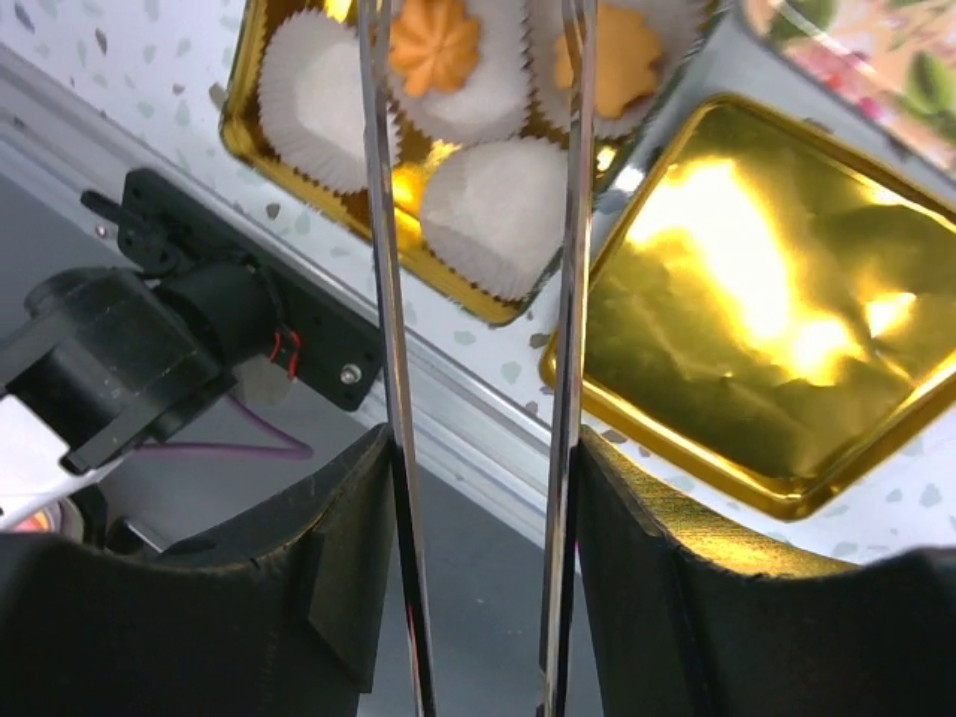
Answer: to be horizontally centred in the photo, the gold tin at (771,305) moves left.
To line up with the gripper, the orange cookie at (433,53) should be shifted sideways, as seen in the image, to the right.
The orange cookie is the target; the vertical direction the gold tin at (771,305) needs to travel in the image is up.
